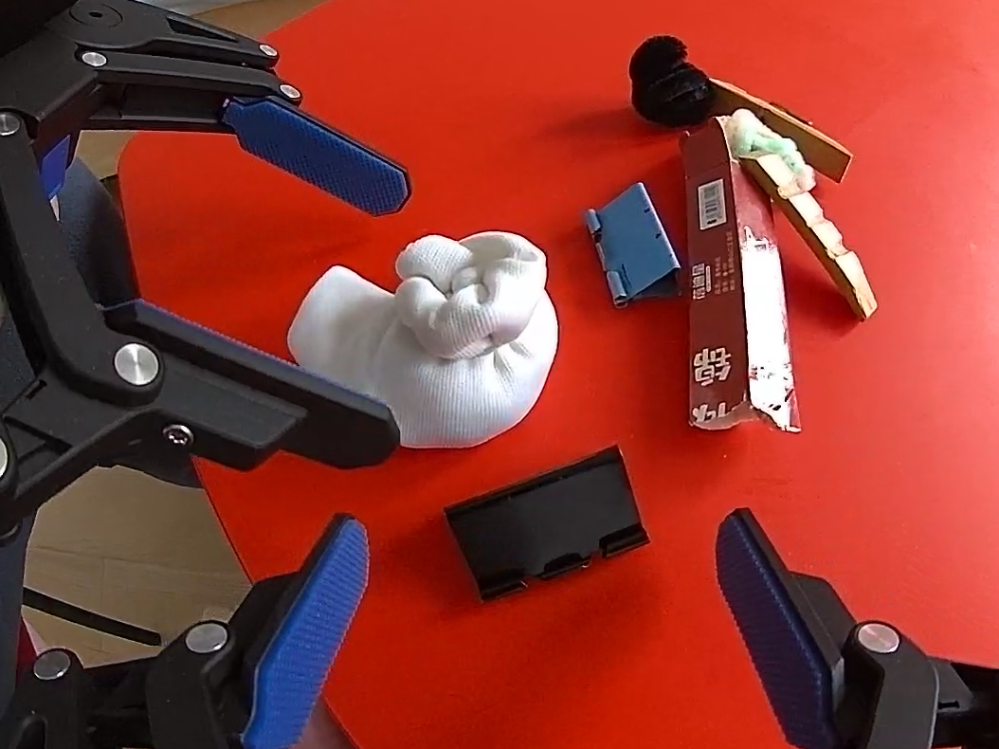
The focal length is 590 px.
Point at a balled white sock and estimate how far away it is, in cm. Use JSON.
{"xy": [443, 327], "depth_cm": 11.2}
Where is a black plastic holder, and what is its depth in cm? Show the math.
Pixel: (547, 522)
Edges: (462, 557), (633, 494)
Span in the image = sqrt((633 - 462)^2 + (557 - 494)^2) = 182 px
True span: about 4.0 cm
Depth = focal length * true span / span in the image = 590 * 4.0 / 182 = 13.0 cm
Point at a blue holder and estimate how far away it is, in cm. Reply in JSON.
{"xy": [633, 241], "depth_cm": 15.7}
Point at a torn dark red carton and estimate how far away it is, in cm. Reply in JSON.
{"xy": [733, 288], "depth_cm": 14.1}
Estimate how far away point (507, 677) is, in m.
0.120
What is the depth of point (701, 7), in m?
0.227
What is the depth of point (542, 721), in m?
0.115
